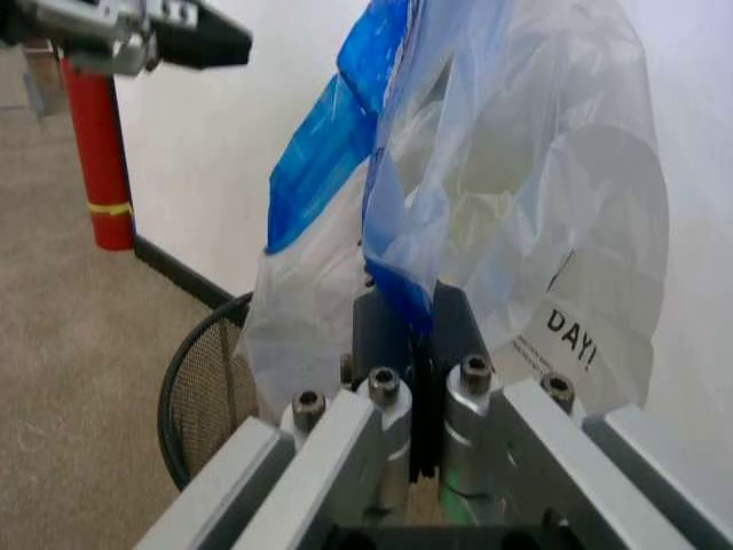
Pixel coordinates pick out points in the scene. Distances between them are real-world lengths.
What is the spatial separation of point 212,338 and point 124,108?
696 millimetres

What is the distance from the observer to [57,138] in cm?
160.2

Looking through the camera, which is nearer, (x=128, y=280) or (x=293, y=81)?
(x=293, y=81)

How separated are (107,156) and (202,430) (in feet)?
2.609

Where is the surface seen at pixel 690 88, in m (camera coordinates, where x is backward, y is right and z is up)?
(-0.348, 0.309, 0.134)

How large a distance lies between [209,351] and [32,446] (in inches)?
16.95

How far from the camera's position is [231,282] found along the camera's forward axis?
803mm

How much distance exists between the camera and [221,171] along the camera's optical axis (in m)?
0.725

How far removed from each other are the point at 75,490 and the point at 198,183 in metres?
0.457

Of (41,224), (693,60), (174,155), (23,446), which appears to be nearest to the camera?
(693,60)

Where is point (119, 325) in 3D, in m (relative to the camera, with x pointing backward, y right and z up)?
(-0.806, -0.534, -0.080)

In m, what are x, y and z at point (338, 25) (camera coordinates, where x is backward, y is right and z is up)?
(-0.513, -0.035, 0.262)

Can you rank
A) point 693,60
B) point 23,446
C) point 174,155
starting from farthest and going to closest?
point 174,155 > point 23,446 > point 693,60

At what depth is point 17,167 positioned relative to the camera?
4.333 feet

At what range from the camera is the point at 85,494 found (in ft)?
1.770

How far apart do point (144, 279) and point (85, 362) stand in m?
0.260

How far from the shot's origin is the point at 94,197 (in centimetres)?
96.3

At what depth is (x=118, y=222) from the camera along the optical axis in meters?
0.989

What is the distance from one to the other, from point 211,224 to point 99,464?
0.383 m

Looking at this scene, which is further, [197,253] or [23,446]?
[197,253]

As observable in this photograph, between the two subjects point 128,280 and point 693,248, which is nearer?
point 693,248

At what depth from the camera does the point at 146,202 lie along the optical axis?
91.0 cm

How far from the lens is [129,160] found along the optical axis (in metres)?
0.898
